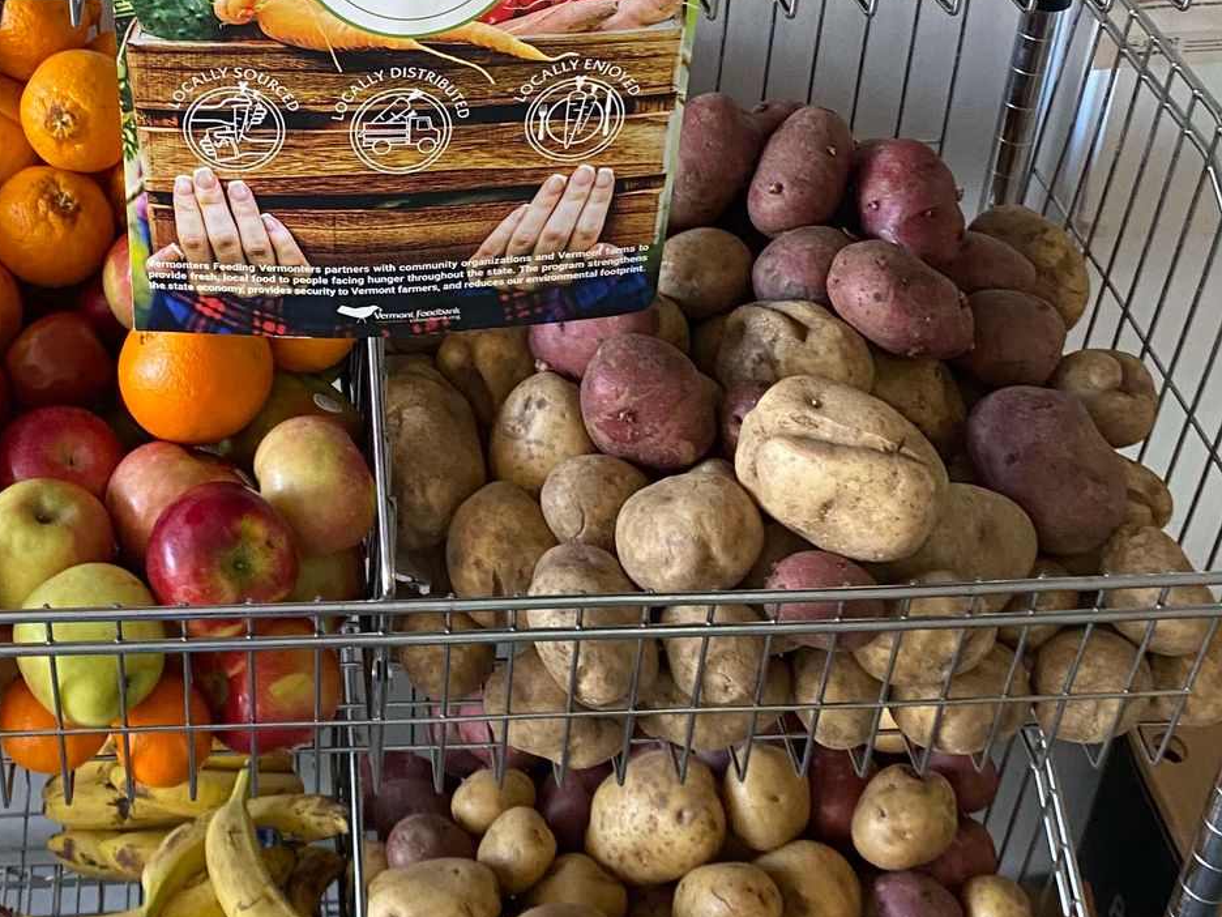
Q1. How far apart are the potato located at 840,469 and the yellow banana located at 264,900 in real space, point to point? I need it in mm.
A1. 499 millimeters

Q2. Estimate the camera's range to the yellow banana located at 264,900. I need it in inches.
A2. 64 inches

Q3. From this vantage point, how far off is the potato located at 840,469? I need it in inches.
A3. 53 inches

